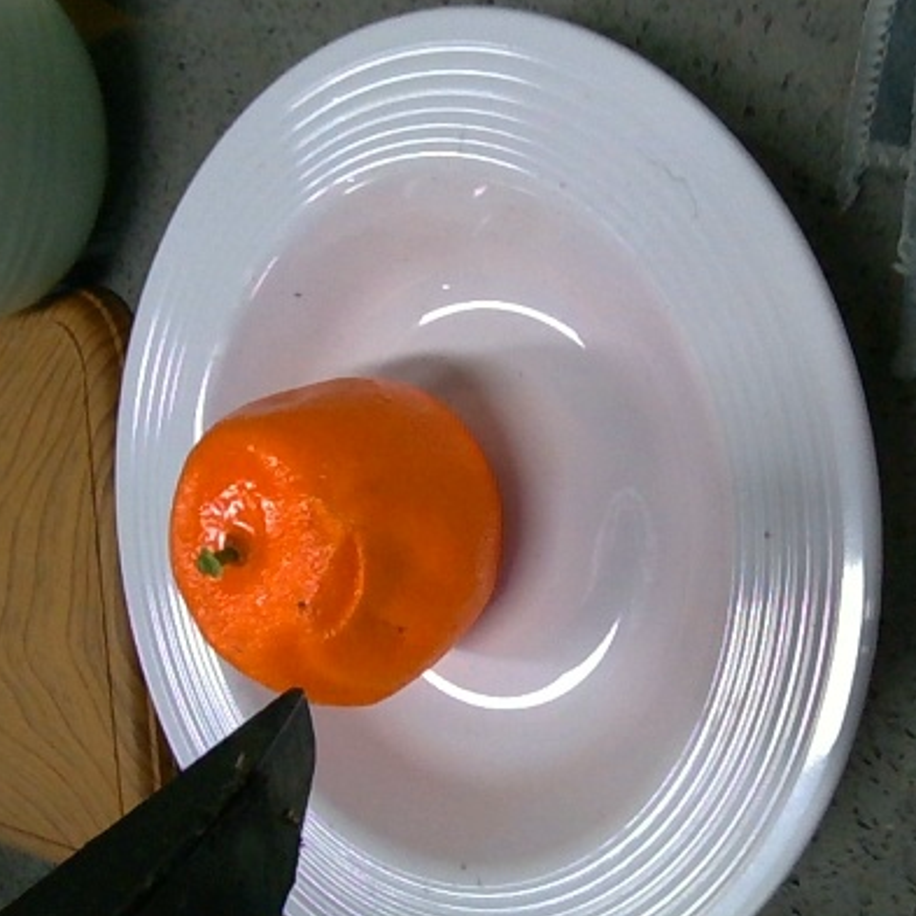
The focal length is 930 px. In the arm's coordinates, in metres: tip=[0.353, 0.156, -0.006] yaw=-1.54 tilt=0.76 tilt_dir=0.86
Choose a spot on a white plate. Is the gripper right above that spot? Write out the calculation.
White plate: at (474, 203)
Where the gripper would land: (853, 638)
Offset right in the image ≈ -0.090 m
Offset up in the image ≈ 0.084 m
Image right, in the arm's axes = (cos(yaw), sin(yaw)) = (cos(-1.54), sin(-1.54)) = (0.031, -1.000)
Image up, in the arm's axes = (-sin(yaw), cos(yaw)) = (1.000, 0.031)
Move = offset right × image right + offset up × image up = -0.090 × (0.031, -1.000) + 0.084 × (1.000, 0.031) = (0.081, 0.093) m
Goal = tip + move = (0.353, 0.156) + (0.081, 0.093) = (0.434, 0.249) m
Distance to move = √(0.081² + 0.093²) = 0.123 m
Lined up (within 0.02 m)? 0.123 ≥ 0.02, so no
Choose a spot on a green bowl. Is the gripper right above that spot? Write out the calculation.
Green bowl: at (40, 99)
Where the gripper would land: (853, 638)
Offset right in the image ≈ -0.243 m
Offset up in the image ≈ 0.132 m
Image right, in the arm's axes = (cos(yaw), sin(yaw)) = (cos(-1.54), sin(-1.54)) = (0.031, -1.000)
Image up, in the arm's axes = (-sin(yaw), cos(yaw)) = (1.000, 0.031)
Move = offset right × image right + offset up × image up = -0.243 × (0.031, -1.000) + 0.132 × (1.000, 0.031) = (0.124, 0.247) m
Goal = tip + move = (0.353, 0.156) + (0.124, 0.247) = (0.477, 0.403) m
Distance to move = √(0.124² + 0.247²) = 0.276 m
Lined up (within 0.02 m)? 0.276 ≥ 0.02, so no
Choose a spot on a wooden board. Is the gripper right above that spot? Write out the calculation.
Wooden board: at (3, 721)
Where the gripper would land: (853, 638)
Offset right in the image ≈ -0.340 m
Offset up in the image ≈ -0.077 m
Image right, in the arm's axes = (cos(yaw), sin(yaw)) = (cos(-1.54), sin(-1.54)) = (0.031, -1.000)
Image up, in the arm's axes = (-sin(yaw), cos(yaw)) = (1.000, 0.031)
Move = offset right × image right + offset up × image up = -0.340 × (0.031, -1.000) + (-0.077) × (1.000, 0.031) = (-0.088, 0.338) m
Goal = tip + move = (0.353, 0.156) + (-0.088, 0.338) = (0.265, 0.494) m
Distance to move = √((-0.088)² + 0.338²) = 0.349 m
Lined up (within 0.02 m)? 0.349 ≥ 0.02, so no
